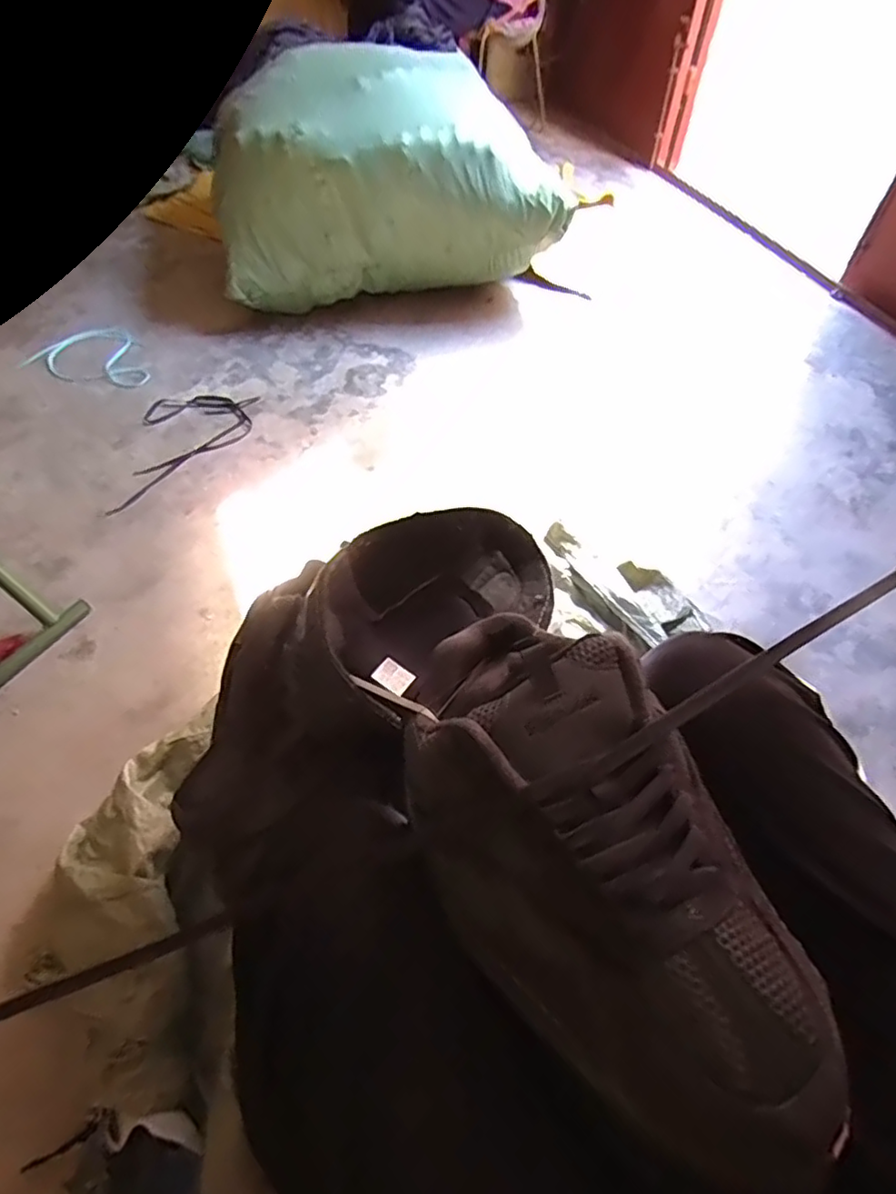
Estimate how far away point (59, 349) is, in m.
1.296
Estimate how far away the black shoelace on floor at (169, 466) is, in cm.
114.8
